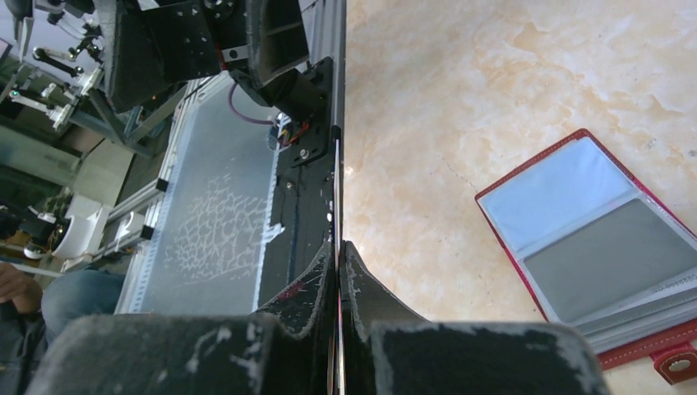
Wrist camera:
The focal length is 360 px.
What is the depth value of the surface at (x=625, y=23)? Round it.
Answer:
30 cm
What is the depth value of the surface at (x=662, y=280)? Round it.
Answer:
21 cm
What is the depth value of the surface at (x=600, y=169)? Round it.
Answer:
26 cm
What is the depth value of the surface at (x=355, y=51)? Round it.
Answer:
56 cm
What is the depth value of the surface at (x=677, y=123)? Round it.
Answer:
25 cm
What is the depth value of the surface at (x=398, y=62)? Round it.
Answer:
48 cm
